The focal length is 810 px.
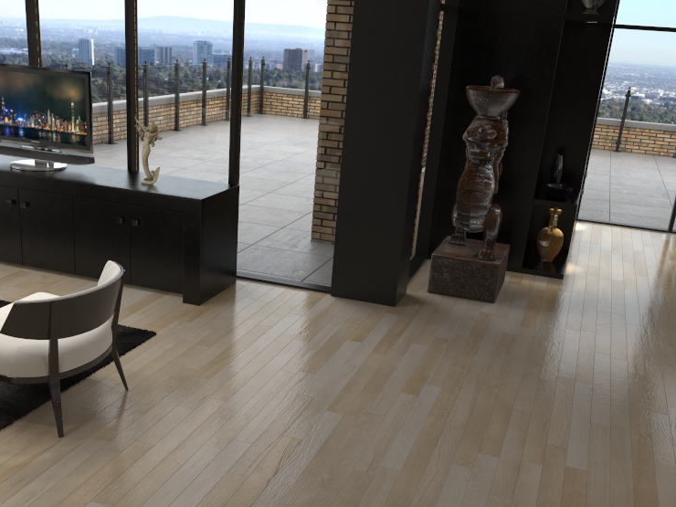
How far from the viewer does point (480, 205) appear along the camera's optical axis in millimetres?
6081

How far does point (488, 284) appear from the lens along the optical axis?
6074mm

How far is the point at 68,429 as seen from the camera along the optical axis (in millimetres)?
3698

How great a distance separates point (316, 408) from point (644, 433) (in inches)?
67.0

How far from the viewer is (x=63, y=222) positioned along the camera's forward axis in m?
5.81

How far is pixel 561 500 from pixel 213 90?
12.7ft

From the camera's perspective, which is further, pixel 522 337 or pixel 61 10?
pixel 61 10

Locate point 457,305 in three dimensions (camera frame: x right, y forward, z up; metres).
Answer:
(0.88, 5.98, -0.39)

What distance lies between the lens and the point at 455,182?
274 inches

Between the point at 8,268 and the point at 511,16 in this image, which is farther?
the point at 511,16

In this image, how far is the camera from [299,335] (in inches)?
202

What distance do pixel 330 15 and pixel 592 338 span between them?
110 inches

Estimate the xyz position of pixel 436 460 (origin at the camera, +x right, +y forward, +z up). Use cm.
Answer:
(46, 371, -97)

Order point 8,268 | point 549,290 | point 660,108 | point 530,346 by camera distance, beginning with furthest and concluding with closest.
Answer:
point 660,108
point 549,290
point 8,268
point 530,346

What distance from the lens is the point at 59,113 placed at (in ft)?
19.2

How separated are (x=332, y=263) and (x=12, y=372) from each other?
2848mm

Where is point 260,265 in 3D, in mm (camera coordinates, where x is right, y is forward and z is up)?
(-592, 6194, -92)

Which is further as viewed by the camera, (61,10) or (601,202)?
(601,202)

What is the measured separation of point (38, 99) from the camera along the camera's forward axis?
5880 mm

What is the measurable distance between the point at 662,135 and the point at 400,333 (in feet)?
16.3

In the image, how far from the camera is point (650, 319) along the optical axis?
19.8 ft

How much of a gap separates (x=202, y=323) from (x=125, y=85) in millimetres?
2105

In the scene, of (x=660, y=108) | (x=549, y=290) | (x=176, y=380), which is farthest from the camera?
(x=660, y=108)
